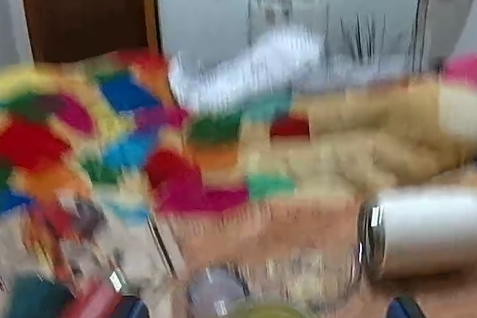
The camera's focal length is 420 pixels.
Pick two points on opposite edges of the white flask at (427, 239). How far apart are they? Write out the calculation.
Actual span: about 9.7 cm
Opposite edges: (421, 186), (431, 275)
Apparent span = sqrt((431 - 421)^2 + (275 - 186)^2) = 90 px
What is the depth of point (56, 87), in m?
0.890
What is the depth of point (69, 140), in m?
0.783
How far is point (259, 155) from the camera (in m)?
0.811
